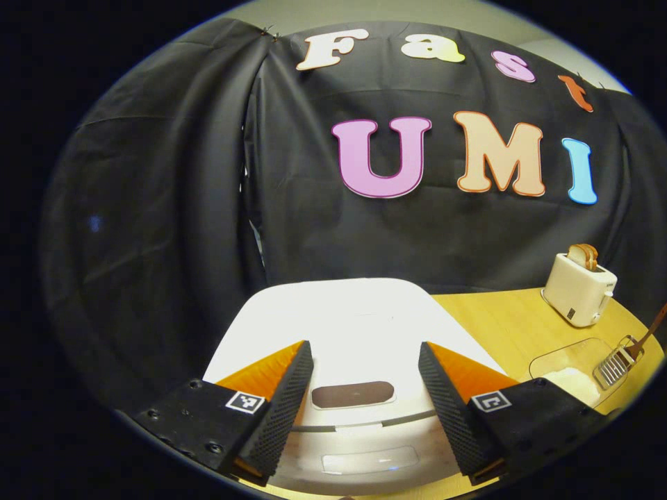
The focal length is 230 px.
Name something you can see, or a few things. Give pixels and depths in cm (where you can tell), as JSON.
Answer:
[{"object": "wooden spoon", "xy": [650, 330]}, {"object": "rice cooker", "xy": [351, 347]}, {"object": "chopstick holder", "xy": [615, 364]}, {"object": "dark oval button", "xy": [352, 394]}, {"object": "tabletop", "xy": [504, 323], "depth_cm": 37.6}, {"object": "rice container", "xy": [570, 371]}]

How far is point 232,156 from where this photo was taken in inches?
22.37

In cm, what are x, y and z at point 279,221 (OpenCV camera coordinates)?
(-17.0, -10.1, 67.5)

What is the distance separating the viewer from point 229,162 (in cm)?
56.7

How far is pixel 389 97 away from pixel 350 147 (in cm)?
22.2

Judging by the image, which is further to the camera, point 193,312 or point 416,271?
point 416,271

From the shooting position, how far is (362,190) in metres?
0.623

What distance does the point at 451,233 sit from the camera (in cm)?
58.4

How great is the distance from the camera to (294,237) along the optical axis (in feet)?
2.279

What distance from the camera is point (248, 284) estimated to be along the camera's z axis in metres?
0.695

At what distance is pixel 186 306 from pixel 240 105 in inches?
27.80

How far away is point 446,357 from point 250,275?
0.684 meters

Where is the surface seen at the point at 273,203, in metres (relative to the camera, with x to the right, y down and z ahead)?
(-0.189, -0.161, 0.659)

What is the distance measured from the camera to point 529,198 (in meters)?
0.455

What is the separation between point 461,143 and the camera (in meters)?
0.478

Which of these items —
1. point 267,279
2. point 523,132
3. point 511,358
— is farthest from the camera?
point 267,279

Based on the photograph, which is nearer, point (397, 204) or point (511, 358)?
point (511, 358)

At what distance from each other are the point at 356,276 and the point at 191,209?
0.551 m
